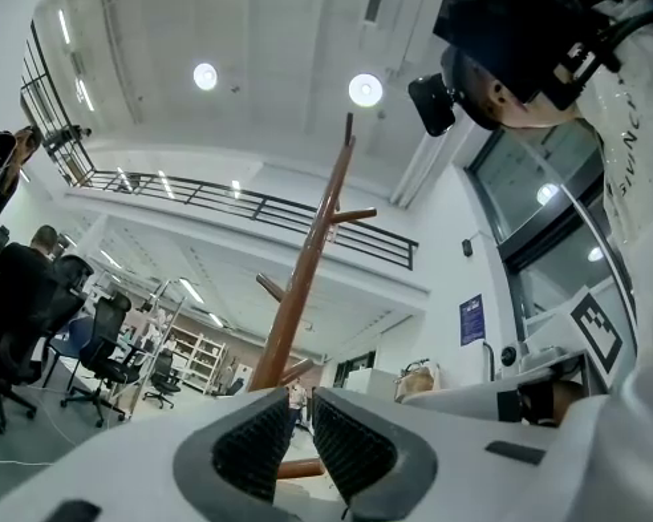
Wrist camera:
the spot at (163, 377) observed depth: 2.79m
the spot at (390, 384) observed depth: 2.42m
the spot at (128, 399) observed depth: 1.45m
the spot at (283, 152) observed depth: 3.80m
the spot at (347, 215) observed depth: 0.36m
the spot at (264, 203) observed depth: 3.22m
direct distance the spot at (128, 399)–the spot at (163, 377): 1.61m
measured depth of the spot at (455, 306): 2.04m
